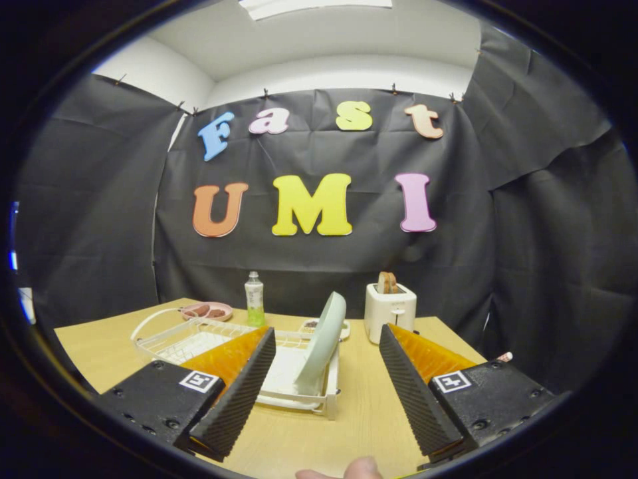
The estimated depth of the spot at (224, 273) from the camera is 919 millimetres.
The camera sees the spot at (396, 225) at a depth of 875 millimetres.
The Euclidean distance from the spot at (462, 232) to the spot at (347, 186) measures 584 millimetres.
